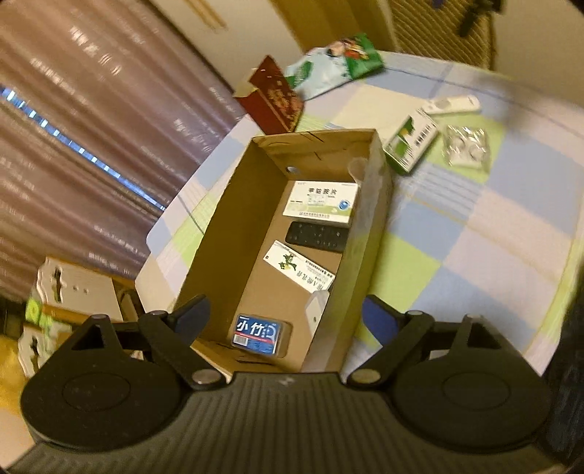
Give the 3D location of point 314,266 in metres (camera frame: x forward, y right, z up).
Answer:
(0.396, 0.041, -0.050)

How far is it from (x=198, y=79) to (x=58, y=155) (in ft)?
2.887

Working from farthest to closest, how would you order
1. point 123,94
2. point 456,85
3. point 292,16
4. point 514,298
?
1. point 123,94
2. point 292,16
3. point 456,85
4. point 514,298

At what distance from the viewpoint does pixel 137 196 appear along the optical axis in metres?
1.419

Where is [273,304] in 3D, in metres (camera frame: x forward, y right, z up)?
(0.431, -0.021, -0.117)

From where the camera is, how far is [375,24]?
86.3 centimetres

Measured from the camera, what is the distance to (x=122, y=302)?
4.068 ft

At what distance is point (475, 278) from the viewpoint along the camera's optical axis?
290 millimetres

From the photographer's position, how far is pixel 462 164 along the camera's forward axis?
1.188 ft

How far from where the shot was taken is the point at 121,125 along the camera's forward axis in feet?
3.907

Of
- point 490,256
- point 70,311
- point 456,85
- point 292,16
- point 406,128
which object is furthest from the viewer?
point 70,311

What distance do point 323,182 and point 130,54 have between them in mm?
1317

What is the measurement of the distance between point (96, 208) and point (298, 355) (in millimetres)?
1458

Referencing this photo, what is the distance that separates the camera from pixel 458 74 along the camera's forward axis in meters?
0.431

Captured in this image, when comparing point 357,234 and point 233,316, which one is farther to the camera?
point 233,316

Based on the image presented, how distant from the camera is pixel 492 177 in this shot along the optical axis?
32.6 centimetres

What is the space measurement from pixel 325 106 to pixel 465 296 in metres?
0.498

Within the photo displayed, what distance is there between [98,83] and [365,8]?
130.4 centimetres

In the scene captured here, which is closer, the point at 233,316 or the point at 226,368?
the point at 226,368

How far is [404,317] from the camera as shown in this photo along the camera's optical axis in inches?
3.77

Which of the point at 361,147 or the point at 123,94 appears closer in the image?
the point at 361,147

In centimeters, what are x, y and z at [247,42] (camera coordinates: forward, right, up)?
(89.2, -15.5, 76.2)

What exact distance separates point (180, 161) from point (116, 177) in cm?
41.0
